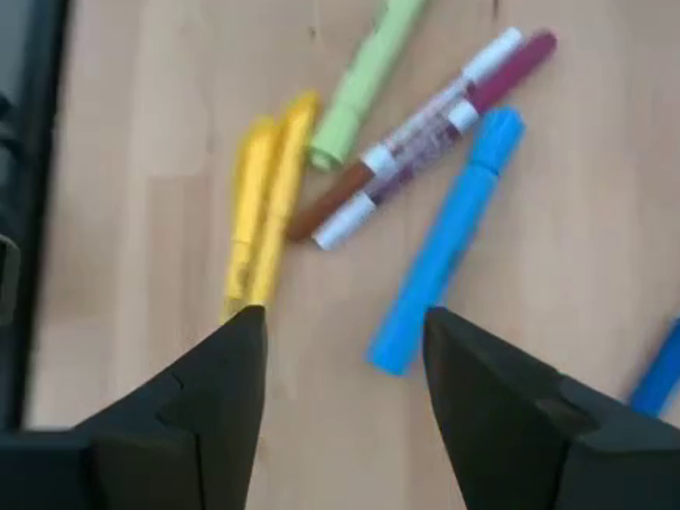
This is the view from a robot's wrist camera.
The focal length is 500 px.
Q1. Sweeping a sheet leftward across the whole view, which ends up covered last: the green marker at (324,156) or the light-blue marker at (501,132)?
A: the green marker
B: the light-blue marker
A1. A

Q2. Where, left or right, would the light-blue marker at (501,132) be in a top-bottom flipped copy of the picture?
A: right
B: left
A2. A

